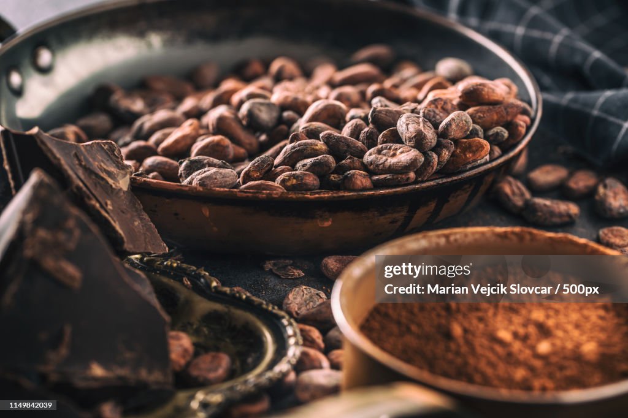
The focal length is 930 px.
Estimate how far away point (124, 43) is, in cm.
43.7
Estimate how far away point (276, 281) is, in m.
0.338
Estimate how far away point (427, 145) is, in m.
0.323
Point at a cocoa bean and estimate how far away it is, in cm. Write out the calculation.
Position in the image: (392, 159)
Edge pixels: (363, 160), (422, 158)
Apparent size = sqrt((422 - 363)**2 + (160 - 158)**2) = 59 px
True size ~ 2.1 cm
Distance = focal length * true size / apparent size = 930 * 2.1 / 59 = 33.1 cm
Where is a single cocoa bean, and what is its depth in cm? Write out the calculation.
Position in the image: (550, 212)
Edge pixels: (522, 211), (579, 212)
Apparent size = sqrt((579 - 522)**2 + (212 - 211)**2) = 57 px
True size ~ 2.3 cm
Distance = focal length * true size / apparent size = 930 * 2.3 / 57 = 37.5 cm
